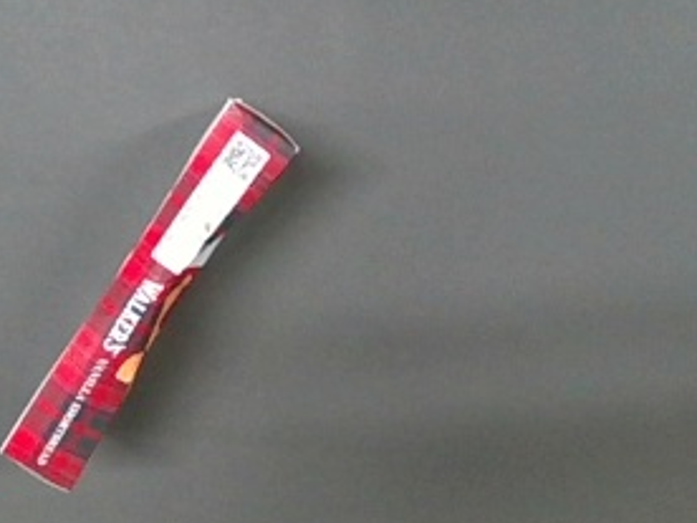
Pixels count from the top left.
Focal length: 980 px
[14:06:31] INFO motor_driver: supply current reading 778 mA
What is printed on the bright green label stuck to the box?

The label on the box is white, not green, and its printing includes a small square code.

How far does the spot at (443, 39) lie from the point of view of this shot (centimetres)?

approx. 56.1 cm

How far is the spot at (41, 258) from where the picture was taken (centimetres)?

approx. 55.2 cm

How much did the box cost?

I can't tell from the photo.

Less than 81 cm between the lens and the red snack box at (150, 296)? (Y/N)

Y

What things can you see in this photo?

There is a red Walkers shortbread box lying on a plain grey surface.

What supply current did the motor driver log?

The motor driver logged a supply current of 778 mA.

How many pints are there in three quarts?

Six pints.

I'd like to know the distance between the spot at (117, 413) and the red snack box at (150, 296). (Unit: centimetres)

approx. 9.2 cm

